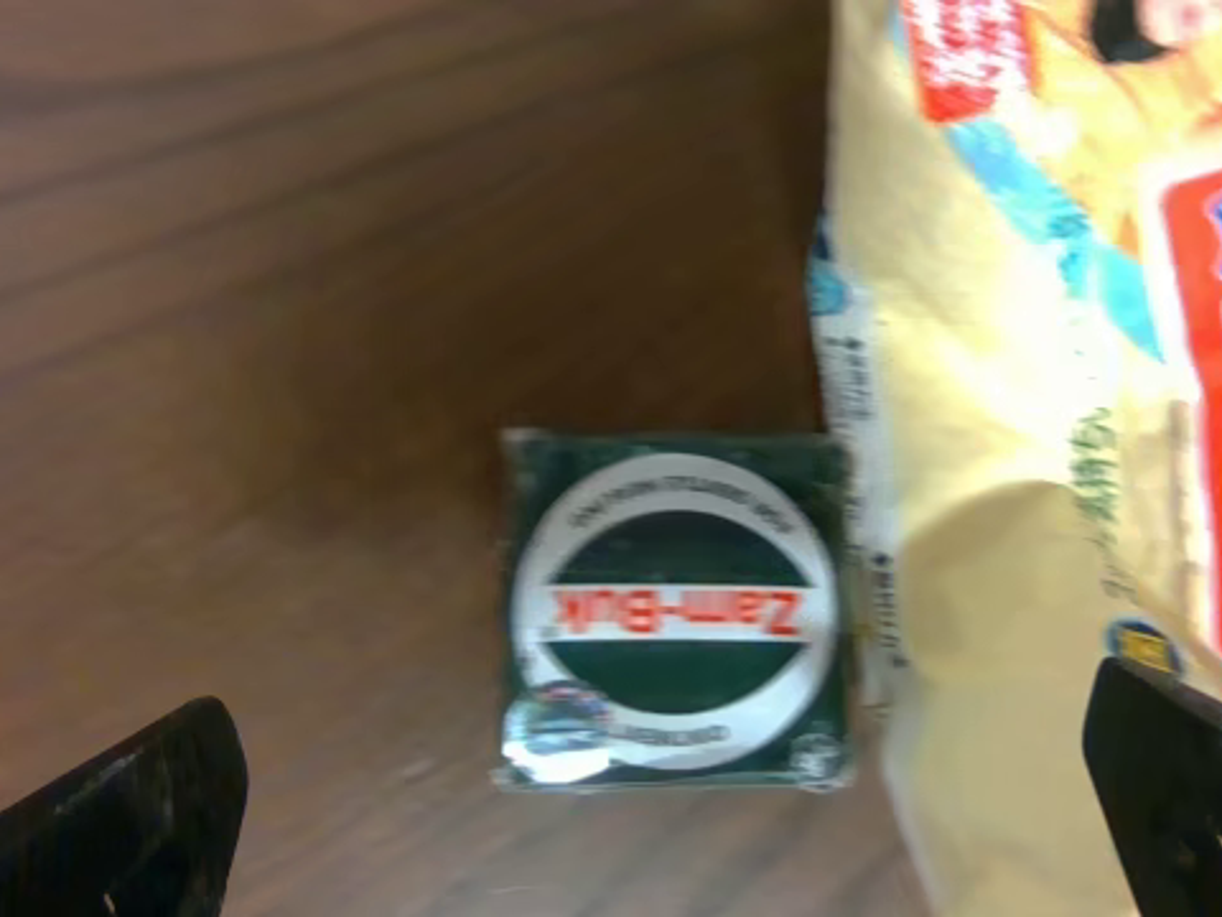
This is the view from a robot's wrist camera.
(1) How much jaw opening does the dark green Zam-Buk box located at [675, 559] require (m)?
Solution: approximately 0.060 meters
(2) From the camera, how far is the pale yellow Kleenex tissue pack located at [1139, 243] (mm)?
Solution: approximately 140 millimeters
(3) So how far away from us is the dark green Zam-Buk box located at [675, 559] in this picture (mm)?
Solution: approximately 147 millimeters
